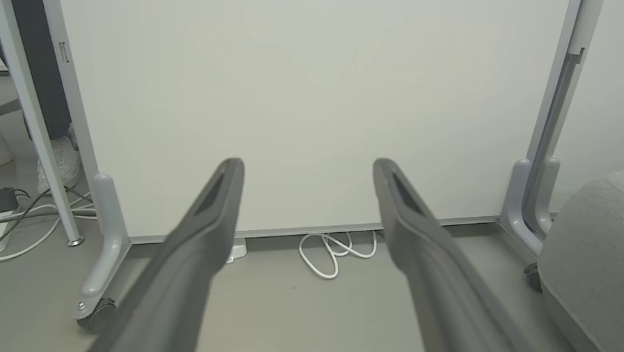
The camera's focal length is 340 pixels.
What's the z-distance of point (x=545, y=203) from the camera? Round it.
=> 87 centimetres.
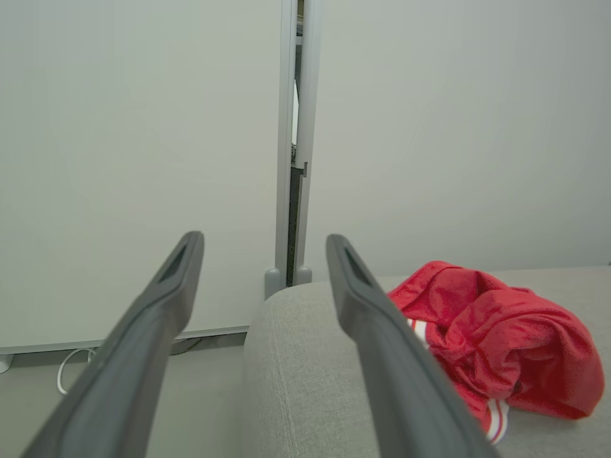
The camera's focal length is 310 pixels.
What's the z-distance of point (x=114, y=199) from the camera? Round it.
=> 61 centimetres.
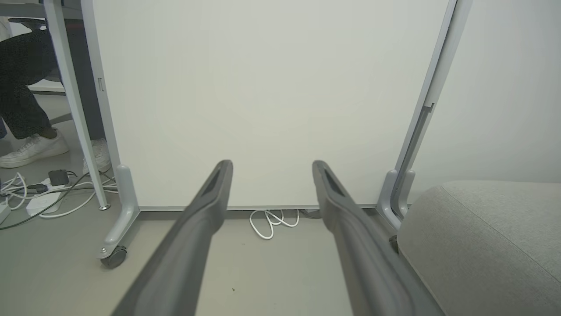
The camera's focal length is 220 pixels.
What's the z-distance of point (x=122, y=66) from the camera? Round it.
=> 57 centimetres.
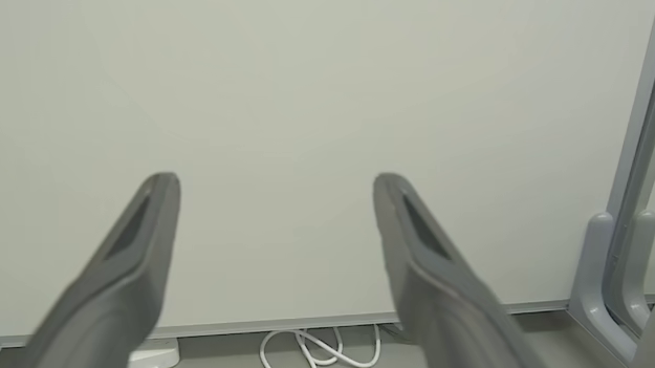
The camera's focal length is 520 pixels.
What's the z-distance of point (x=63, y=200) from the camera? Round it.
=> 68 centimetres.
